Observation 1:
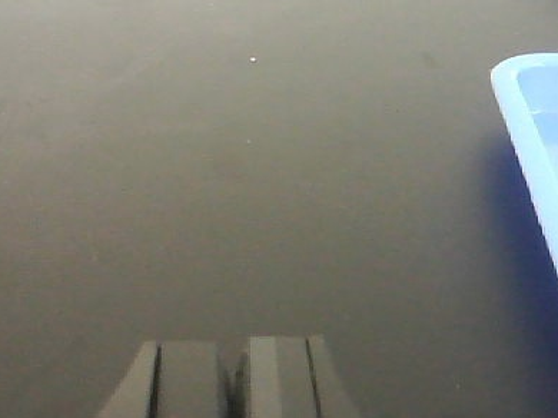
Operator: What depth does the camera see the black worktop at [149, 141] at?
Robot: around 42.3 cm
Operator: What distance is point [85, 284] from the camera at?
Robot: around 32.0 cm
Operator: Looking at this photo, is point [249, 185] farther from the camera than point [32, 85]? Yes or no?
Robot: no
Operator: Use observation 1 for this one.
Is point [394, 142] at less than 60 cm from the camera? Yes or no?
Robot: yes
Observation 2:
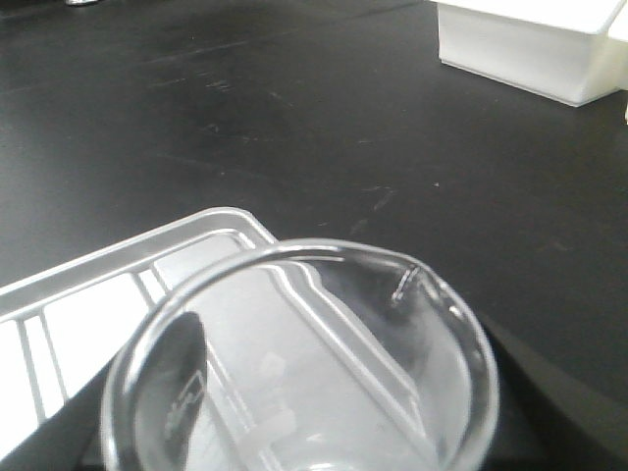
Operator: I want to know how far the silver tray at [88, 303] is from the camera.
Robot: around 20.0 cm
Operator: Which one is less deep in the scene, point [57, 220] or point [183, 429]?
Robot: point [183, 429]
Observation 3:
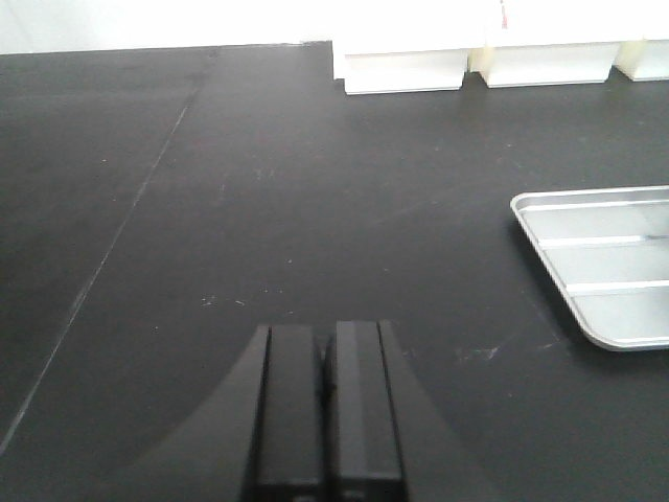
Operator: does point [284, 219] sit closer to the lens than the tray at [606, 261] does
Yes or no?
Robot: no
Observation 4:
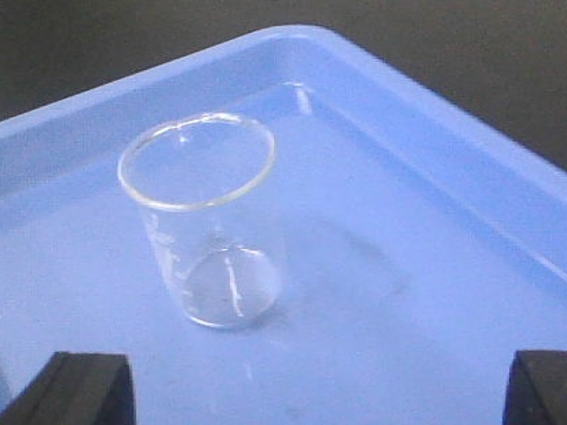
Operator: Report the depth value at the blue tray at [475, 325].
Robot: around 27.9 cm
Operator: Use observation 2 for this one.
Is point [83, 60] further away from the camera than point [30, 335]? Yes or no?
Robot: yes
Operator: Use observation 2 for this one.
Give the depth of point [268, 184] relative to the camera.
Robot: around 28.1 cm
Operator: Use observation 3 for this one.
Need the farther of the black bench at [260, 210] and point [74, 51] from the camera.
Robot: point [74, 51]
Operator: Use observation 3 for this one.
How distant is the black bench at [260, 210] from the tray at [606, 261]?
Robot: around 23.9 cm
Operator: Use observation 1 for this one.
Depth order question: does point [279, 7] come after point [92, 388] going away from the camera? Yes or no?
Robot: yes
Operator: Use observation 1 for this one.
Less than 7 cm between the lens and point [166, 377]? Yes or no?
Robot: no
